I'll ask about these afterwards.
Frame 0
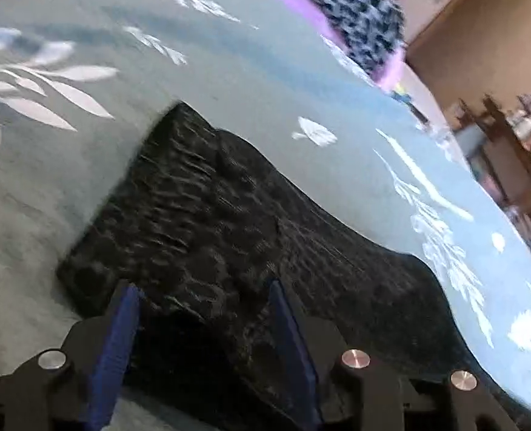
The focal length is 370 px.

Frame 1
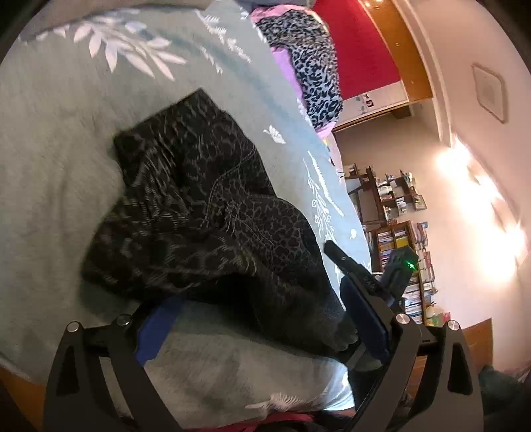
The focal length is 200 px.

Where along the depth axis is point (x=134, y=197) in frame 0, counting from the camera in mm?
189 millimetres, roughly.
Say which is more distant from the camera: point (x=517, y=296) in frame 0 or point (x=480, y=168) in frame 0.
The more distant is point (x=480, y=168) in frame 0.
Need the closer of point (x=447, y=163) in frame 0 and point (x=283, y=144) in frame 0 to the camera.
Point (x=283, y=144) in frame 0 is nearer the lens.
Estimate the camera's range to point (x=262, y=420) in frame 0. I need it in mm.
It's about 176 millimetres away.
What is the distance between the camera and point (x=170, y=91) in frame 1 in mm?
Estimated at 182 millimetres.
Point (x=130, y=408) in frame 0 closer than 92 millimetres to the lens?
No
